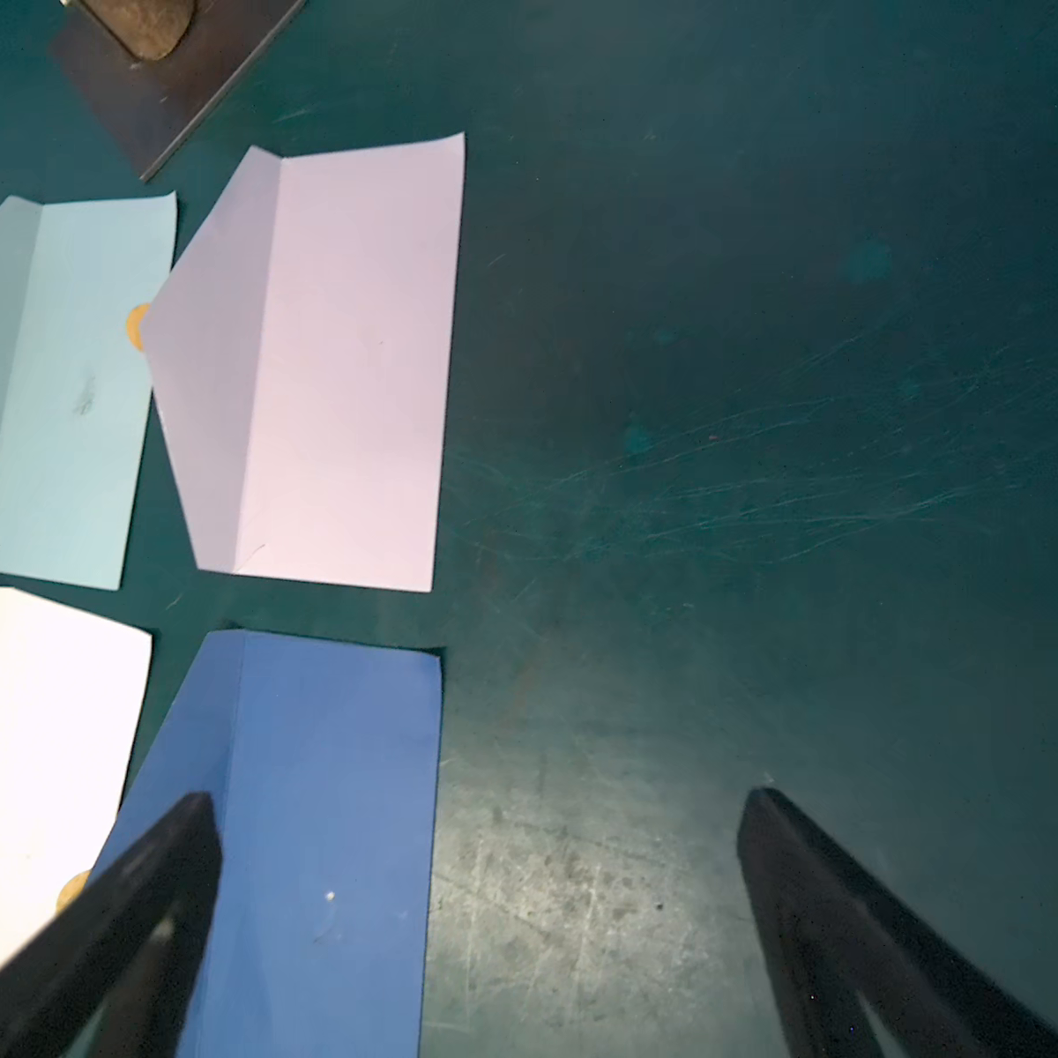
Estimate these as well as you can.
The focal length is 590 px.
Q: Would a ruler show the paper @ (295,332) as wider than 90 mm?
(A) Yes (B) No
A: A
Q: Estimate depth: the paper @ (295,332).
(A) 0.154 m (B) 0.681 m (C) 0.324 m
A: C
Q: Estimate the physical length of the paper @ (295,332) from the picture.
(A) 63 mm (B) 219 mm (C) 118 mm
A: B
